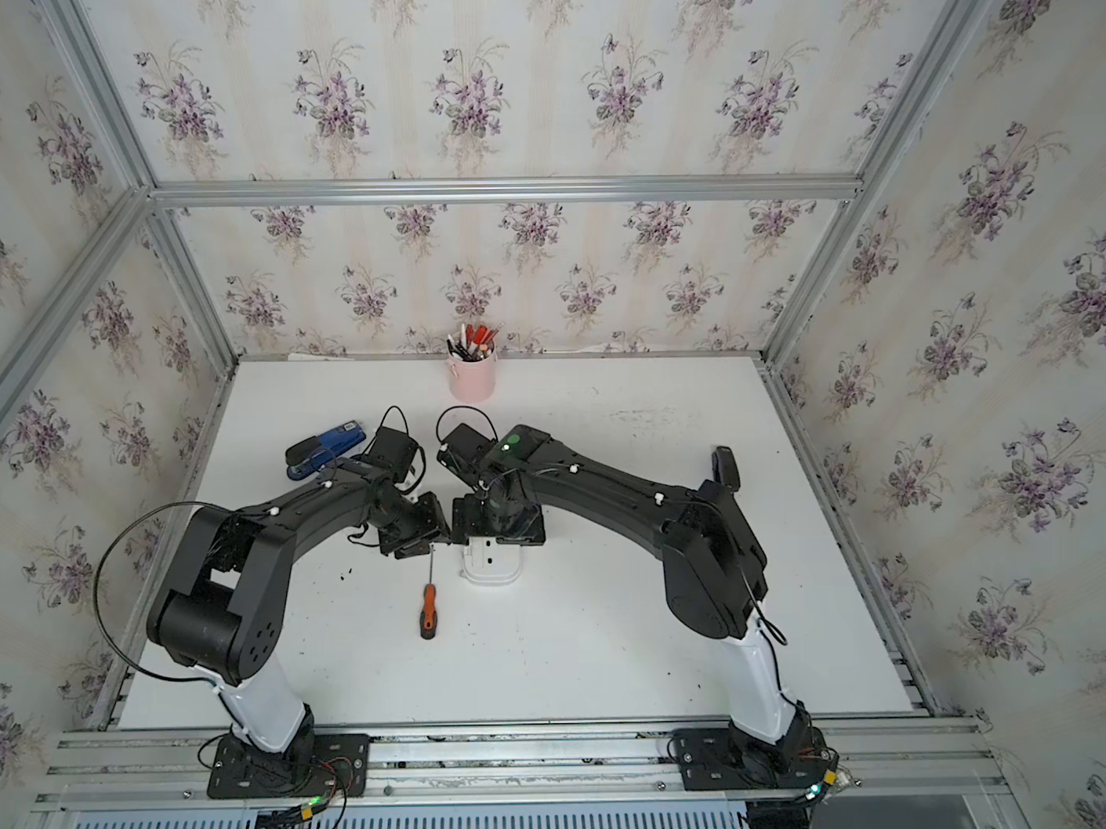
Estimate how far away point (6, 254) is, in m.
0.70
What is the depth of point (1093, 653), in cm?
64.1
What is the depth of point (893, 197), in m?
0.93
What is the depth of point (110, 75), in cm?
83.1
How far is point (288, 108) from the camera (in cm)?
88.1
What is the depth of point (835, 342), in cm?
107.4
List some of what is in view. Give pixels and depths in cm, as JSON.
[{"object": "orange handled screwdriver", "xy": [429, 617], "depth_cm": 85.3}, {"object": "white ventilation grille strip", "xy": [729, 820], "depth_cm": 71.5}, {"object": "pink pen cup", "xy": [474, 381], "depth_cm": 114.8}, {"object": "aluminium front rail frame", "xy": [903, 765], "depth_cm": 76.1}, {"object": "red and black pens", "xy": [474, 345], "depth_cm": 111.1}, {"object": "blue black stapler", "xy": [306, 452], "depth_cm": 101.8}]
